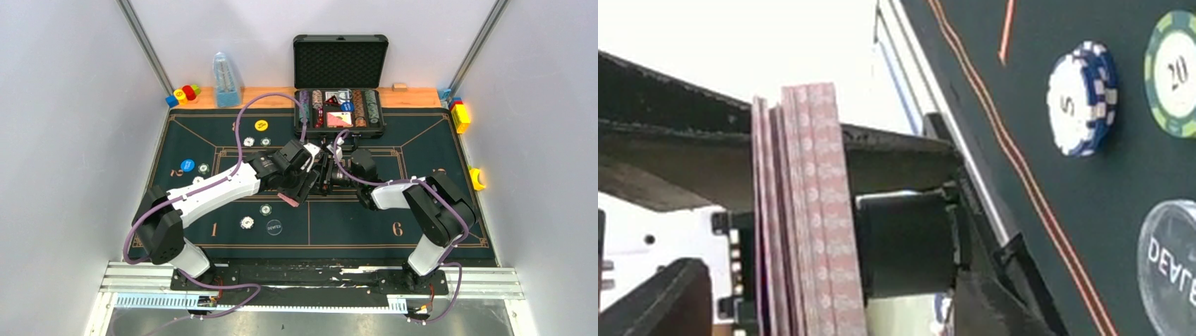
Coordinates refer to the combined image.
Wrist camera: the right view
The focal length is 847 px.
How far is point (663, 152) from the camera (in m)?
0.15
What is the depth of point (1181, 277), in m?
0.28
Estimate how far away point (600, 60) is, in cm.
14.9
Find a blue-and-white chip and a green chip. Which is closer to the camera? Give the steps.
Blue-and-white chip: at (1084, 99), depth ≈ 32.1 cm
Green chip: at (1188, 73), depth ≈ 26.1 cm
Depths: 26.1 < 32.1
Closer: green chip
